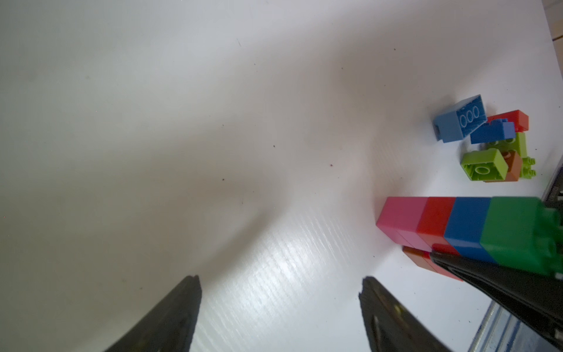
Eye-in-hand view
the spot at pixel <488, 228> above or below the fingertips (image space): above
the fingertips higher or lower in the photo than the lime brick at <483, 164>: lower
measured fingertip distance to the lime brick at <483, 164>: 287 mm
